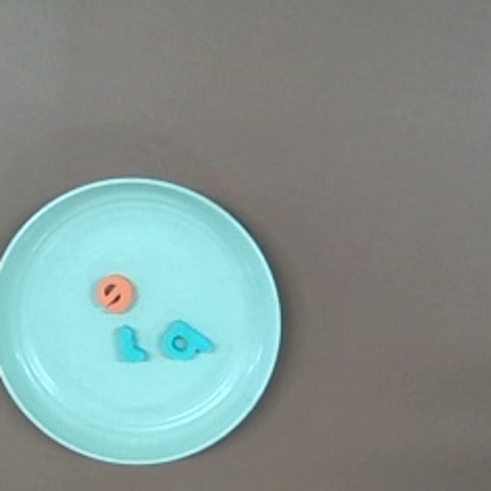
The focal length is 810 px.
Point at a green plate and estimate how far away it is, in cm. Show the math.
Location: (50, 377)
Edges: (31, 217), (239, 425)
Size in pixels = sqrt((239 - 31)**2 + (425 - 217)**2) = 294 px
True size ~ 19.9 cm
Depth = focal length * true size / size in pixels = 810 * 19.9 / 294 = 54.8 cm
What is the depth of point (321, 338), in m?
0.569
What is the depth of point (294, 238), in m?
0.558
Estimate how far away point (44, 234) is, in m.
0.545
